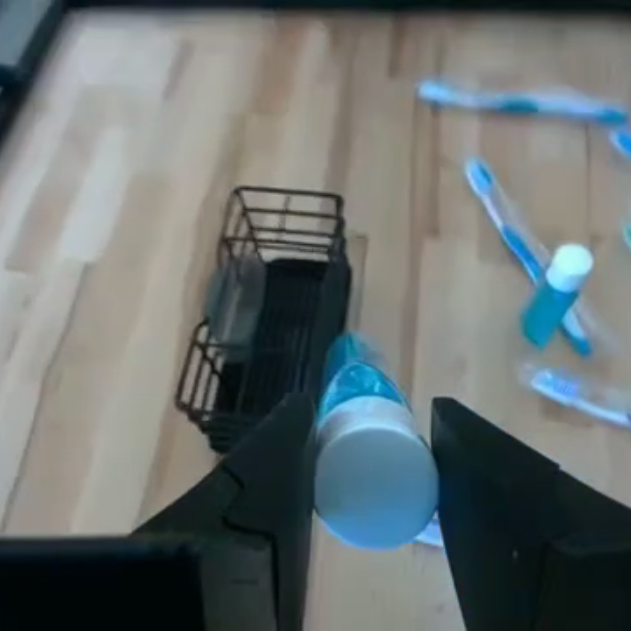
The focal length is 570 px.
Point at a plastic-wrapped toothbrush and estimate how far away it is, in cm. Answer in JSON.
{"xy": [561, 102], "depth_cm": 50.7}
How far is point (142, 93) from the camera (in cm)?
55.9
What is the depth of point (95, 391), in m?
0.420
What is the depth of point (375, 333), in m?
0.425
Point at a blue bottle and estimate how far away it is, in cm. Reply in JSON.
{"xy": [572, 262], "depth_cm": 33.6}
